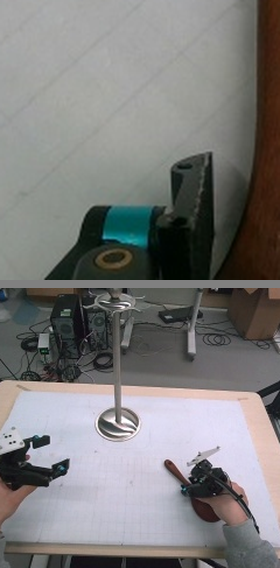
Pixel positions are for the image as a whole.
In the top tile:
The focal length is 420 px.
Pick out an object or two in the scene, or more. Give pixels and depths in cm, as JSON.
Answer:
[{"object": "wooden spoon", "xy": [277, 203], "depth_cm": 8.1}]

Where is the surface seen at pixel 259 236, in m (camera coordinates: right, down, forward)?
(0.024, 0.019, 0.081)

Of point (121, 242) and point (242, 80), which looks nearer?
point (121, 242)

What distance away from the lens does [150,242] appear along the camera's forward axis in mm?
71

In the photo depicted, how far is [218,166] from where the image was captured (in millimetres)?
110

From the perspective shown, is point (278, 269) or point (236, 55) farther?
point (236, 55)

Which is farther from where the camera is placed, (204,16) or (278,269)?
(204,16)

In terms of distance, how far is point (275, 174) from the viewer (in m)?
0.082

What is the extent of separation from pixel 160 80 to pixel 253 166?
45 mm

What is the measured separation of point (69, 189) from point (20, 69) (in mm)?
38

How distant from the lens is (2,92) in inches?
5.08

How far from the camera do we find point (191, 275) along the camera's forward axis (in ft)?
0.216

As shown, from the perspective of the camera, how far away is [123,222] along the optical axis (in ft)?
0.243

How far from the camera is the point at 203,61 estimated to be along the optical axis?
119 millimetres

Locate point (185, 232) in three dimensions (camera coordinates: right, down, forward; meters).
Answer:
(0.007, 0.014, 0.064)

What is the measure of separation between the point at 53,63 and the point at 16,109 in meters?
0.016

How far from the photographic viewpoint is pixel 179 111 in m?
0.116
